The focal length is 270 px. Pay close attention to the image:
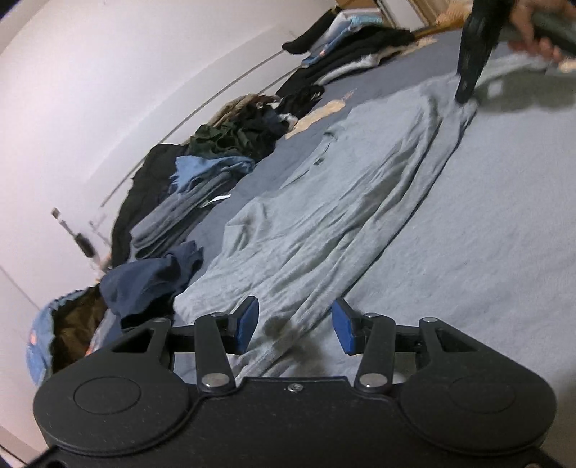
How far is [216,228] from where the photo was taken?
47.3cm

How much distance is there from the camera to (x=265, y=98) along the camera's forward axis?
1.439m

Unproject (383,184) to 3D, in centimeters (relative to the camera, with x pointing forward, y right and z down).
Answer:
(23.8, 8.2, -4.9)

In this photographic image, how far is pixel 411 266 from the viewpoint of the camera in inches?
6.41

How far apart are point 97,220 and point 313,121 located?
1.550 m

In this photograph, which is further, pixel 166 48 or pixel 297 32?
pixel 297 32

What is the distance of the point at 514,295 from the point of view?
0.336 feet

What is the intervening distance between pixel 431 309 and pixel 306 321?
83mm

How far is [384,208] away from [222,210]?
1.283 feet

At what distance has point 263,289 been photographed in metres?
0.225

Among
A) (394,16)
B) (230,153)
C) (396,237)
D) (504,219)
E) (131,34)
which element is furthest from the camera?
(394,16)

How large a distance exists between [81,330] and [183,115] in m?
1.297

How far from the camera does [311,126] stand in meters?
0.636

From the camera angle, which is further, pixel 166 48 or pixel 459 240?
pixel 166 48

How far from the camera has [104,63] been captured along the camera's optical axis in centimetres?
111.8

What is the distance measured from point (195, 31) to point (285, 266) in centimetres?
182.5

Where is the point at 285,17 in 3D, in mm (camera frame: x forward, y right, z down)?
(1428, -71, -1545)

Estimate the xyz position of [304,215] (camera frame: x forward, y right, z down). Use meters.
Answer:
(0.293, 0.010, -0.024)

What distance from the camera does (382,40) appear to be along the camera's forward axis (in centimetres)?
71.3

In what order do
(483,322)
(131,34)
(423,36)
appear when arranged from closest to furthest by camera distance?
(483,322) → (423,36) → (131,34)

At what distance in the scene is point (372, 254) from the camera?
7.43 inches

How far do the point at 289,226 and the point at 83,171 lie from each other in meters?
1.732

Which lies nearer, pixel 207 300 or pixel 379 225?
pixel 379 225
